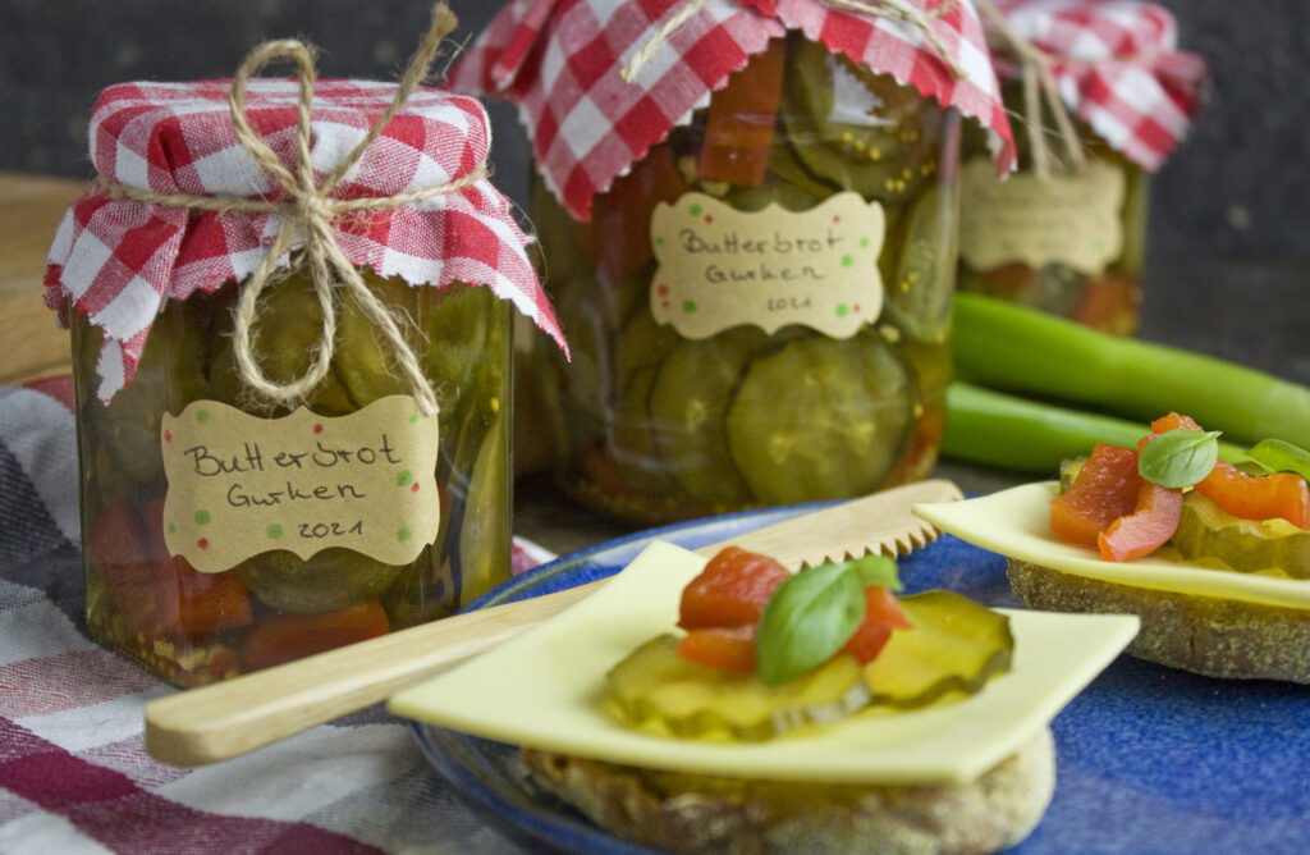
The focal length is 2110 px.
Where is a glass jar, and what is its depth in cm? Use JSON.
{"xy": [783, 348], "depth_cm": 49.9}
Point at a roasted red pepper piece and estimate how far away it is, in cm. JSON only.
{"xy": [310, 635], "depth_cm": 41.2}
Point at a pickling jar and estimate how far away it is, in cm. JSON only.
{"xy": [288, 376], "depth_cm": 39.8}
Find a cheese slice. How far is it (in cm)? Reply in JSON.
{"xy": [856, 746], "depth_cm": 34.2}
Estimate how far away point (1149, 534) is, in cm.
42.4
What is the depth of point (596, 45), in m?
0.485
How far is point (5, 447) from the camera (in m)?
0.495
